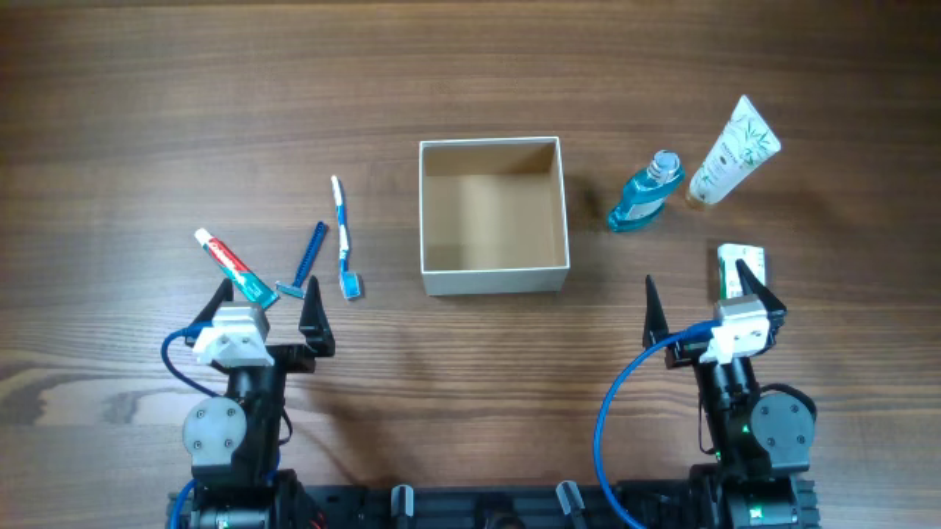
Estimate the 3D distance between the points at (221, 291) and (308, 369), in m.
0.129
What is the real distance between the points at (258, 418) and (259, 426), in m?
0.009
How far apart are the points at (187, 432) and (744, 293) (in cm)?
58.2
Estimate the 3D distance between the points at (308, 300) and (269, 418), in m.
0.127
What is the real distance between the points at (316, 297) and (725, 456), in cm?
45.6
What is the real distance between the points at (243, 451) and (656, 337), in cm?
41.5
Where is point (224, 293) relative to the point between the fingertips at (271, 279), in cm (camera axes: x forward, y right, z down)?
-1.1, -4.9, 1.4
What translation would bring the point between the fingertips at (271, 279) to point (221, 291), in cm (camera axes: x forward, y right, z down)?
-1.7, -5.0, 1.2
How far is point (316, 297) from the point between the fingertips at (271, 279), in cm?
5.7
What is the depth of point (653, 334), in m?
0.691
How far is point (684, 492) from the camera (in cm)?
72.1
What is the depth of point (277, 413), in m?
0.682
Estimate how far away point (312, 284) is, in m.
0.733
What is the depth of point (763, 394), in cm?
59.6
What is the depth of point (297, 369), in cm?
72.5
